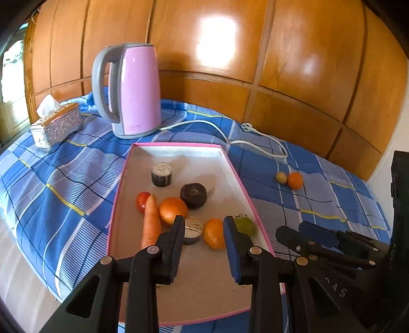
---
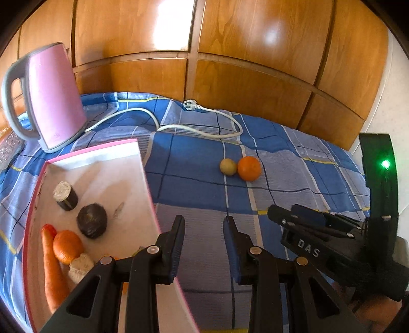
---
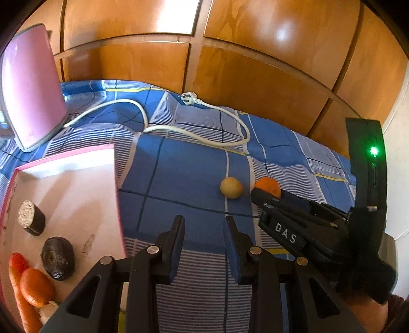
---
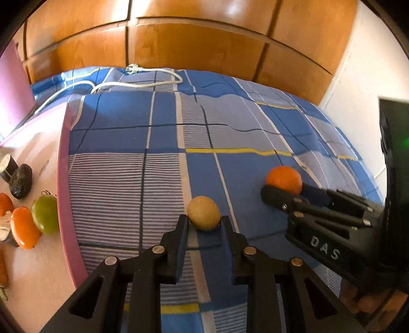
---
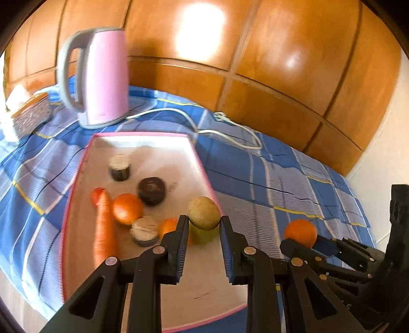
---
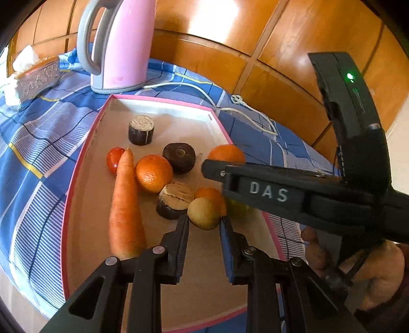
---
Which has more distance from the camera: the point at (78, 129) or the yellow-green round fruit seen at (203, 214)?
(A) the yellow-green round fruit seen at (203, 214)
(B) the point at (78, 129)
B
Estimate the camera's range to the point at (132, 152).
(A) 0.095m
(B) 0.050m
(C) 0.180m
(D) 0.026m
C
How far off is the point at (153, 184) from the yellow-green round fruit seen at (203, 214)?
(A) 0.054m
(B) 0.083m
A
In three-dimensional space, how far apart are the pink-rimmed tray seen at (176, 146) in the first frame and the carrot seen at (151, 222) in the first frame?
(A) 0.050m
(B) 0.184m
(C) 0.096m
B
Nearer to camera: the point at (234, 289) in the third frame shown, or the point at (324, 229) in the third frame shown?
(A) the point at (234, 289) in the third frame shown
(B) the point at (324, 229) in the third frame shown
B
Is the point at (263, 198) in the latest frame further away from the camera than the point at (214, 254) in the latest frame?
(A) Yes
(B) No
B
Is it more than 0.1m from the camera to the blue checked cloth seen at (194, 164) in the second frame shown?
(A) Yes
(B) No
A
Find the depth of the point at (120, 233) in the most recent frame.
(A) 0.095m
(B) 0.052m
A
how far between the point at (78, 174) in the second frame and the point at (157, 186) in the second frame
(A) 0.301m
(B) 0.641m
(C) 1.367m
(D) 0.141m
D
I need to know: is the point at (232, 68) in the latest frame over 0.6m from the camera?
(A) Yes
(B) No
B
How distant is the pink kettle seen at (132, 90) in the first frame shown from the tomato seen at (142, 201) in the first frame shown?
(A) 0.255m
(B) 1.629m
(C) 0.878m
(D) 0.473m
A
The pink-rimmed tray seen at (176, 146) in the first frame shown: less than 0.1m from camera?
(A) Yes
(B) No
B
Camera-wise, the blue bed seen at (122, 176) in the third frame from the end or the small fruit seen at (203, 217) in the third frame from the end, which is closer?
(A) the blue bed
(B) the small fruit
B
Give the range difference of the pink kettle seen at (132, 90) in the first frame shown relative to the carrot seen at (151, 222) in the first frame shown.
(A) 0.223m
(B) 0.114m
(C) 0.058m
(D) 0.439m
B
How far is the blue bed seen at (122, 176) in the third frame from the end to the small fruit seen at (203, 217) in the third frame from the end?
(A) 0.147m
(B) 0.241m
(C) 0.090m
C
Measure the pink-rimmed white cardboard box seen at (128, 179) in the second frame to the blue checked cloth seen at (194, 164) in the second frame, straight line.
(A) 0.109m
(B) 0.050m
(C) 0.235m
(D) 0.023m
A
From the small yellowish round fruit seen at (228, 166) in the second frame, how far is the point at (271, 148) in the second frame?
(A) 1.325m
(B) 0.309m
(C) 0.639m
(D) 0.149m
D
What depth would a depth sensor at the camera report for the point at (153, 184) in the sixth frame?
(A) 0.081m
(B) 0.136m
B
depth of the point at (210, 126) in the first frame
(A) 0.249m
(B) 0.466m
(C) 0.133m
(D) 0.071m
B
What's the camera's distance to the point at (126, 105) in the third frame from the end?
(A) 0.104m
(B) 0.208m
B
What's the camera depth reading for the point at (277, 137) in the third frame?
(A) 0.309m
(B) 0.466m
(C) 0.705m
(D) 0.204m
A
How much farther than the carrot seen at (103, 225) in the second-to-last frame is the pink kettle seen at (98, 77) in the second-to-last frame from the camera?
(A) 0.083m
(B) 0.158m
A
